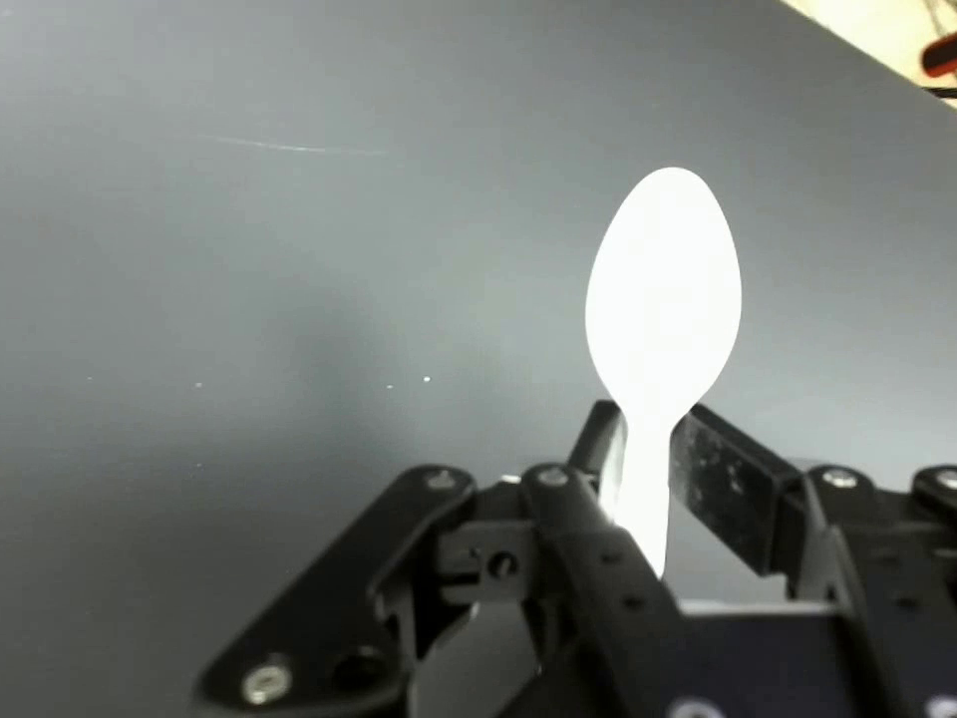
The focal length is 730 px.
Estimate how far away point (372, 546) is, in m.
0.11
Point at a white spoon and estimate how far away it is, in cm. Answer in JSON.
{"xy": [664, 285], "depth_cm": 17.0}
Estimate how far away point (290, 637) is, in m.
0.09
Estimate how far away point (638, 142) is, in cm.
32.2
